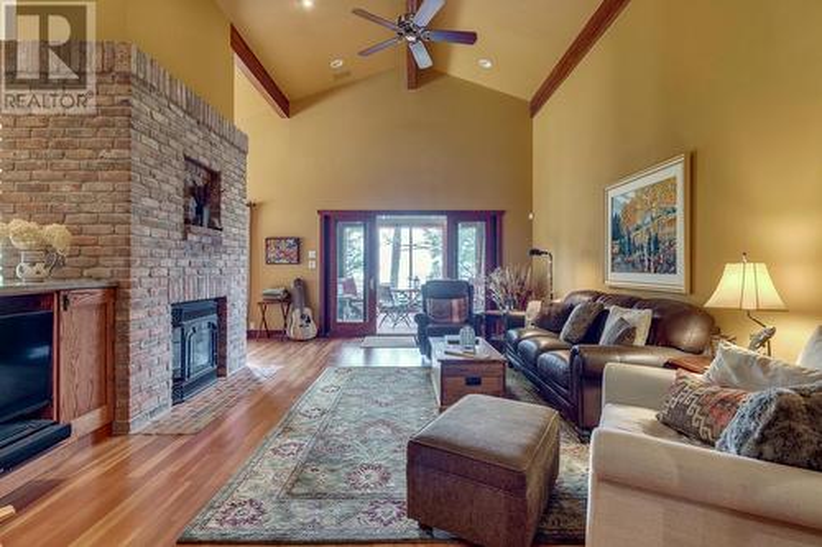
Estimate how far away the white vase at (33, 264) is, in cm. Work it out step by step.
Endpoints: (15, 266), (54, 266)
True size ≈ 26.1 cm
Size in pixels = 54 - 15 = 39 px
Focal length ≈ 430 px
Depth = focal length · true size / size in pixels = 430 · 26.1 / 39 = 287.8 cm
